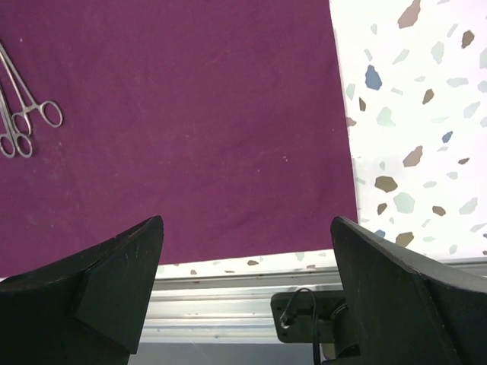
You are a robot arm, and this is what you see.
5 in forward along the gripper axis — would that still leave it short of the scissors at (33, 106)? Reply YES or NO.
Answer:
YES
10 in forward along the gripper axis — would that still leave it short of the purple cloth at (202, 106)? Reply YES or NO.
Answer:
NO
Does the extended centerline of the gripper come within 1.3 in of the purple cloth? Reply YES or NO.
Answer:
NO
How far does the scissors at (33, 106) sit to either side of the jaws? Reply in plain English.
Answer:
I'd say 9 in left.
